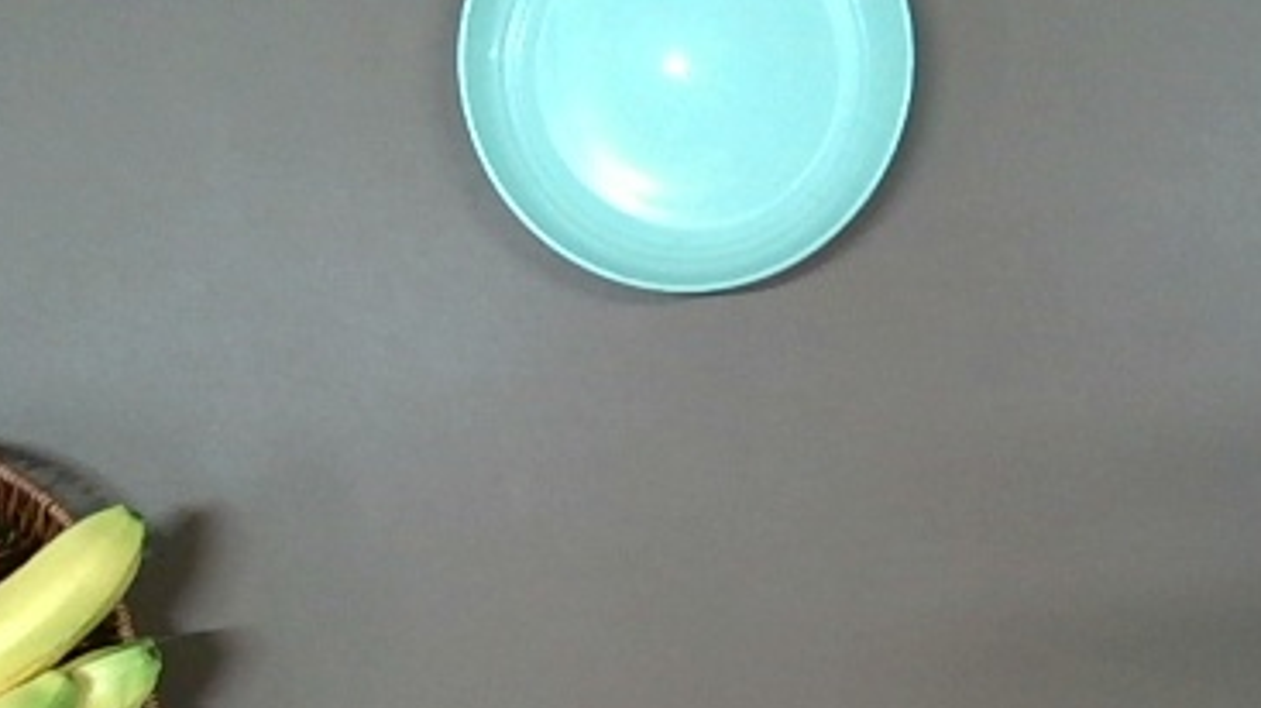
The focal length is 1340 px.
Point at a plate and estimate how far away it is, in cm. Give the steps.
Pixel: (688, 22)
Edges: (458, 56), (912, 56)
Span in pixels = 912 − 458 = 454 px
True span ≈ 19.8 cm
Distance = focal length × true span / span in pixels = 1340 × 19.8 / 454 = 58.4 cm
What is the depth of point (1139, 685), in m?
0.633
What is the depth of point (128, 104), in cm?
60.7
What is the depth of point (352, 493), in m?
0.626
